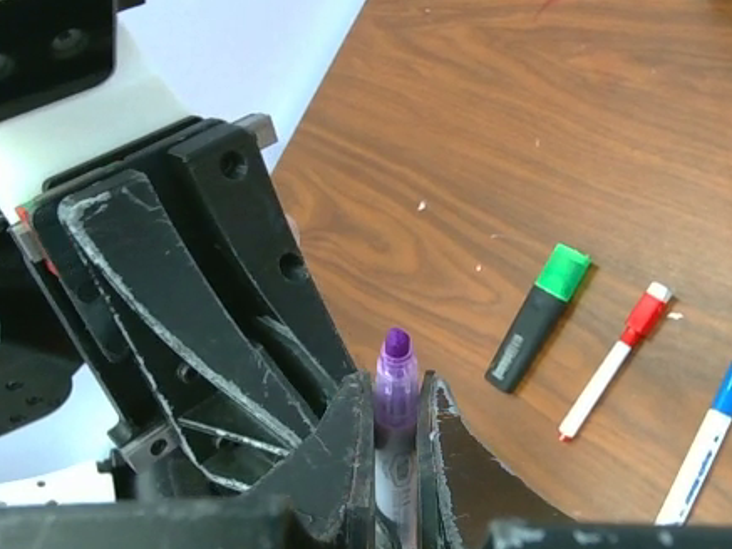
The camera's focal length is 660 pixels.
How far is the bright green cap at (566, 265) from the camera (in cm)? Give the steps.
Physical size: about 3.2 cm
Edge pixels: (552, 293), (575, 250)
Size in pixels = sqrt((575 - 552)^2 + (293 - 250)^2) = 49 px
Depth = focal length * physical size / size in pixels = 660 * 3.2 / 49 = 43.1 cm
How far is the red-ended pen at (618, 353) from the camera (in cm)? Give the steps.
Physical size: about 11.2 cm
Edge pixels: (559, 438), (665, 287)
Size in pixels = sqrt((665 - 559)^2 + (438 - 287)^2) = 184 px
Depth = focal length * physical size / size in pixels = 660 * 11.2 / 184 = 40.2 cm
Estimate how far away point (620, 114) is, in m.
0.455
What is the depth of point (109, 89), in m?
0.174
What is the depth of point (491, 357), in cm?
46.7
